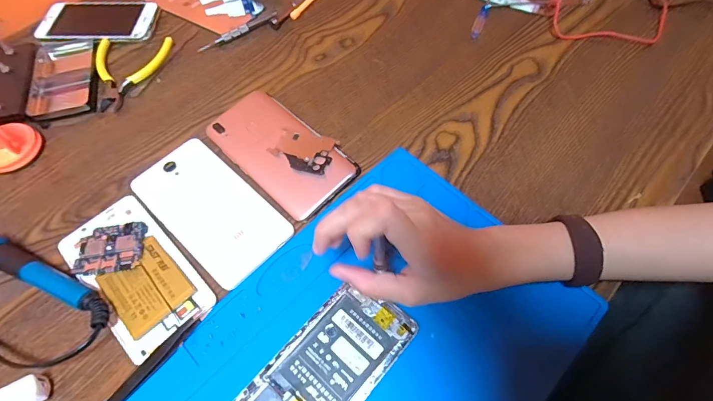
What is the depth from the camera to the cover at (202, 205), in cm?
34.6
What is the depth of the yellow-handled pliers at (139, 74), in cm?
43.2
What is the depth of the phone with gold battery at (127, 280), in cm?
32.2
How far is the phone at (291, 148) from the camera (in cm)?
37.5
